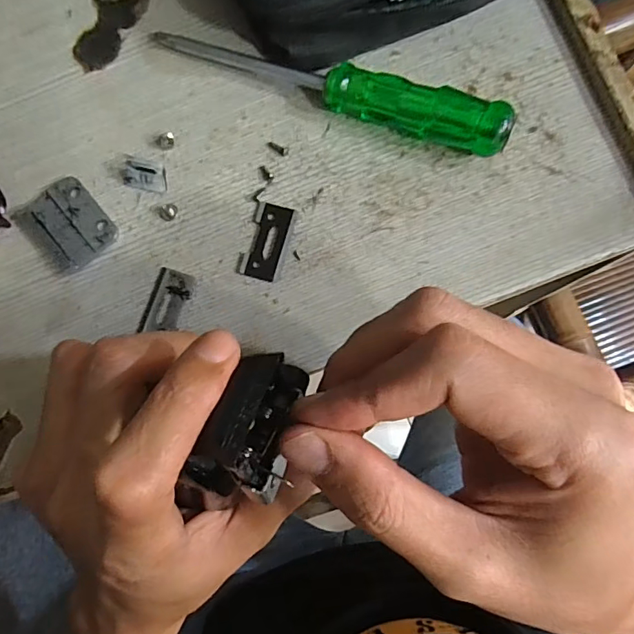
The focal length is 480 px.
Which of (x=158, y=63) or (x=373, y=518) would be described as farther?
(x=158, y=63)

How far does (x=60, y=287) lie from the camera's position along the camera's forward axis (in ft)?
0.840

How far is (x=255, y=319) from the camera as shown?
0.253 metres

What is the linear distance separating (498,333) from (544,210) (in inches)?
5.89

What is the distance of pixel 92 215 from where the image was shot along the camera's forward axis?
26.1 centimetres

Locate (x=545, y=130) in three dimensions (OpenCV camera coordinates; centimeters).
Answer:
(11.6, -9.4, 27.0)

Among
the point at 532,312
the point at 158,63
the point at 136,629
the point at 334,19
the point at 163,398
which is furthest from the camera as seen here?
the point at 532,312

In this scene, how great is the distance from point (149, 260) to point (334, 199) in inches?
4.08

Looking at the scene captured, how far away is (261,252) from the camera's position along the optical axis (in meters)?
0.259

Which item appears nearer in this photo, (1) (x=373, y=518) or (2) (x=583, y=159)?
(1) (x=373, y=518)

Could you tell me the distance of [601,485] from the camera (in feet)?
0.390

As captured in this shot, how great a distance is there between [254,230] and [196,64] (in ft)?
0.326

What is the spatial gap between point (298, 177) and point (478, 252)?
101 mm

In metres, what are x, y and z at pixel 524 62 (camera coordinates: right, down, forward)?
(0.107, -0.131, 0.277)

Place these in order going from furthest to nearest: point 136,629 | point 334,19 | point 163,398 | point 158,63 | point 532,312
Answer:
1. point 532,312
2. point 158,63
3. point 334,19
4. point 136,629
5. point 163,398

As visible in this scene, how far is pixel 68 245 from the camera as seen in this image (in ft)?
0.837

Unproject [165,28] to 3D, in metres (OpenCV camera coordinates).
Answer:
(-0.085, -0.157, 0.281)

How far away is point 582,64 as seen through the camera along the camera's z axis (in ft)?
0.899

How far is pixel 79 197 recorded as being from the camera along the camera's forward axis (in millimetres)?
263

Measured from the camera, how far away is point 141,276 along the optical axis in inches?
10.12

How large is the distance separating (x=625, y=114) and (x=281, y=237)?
0.182m

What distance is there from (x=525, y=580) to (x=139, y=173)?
9.82 inches

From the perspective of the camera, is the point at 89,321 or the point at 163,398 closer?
the point at 163,398
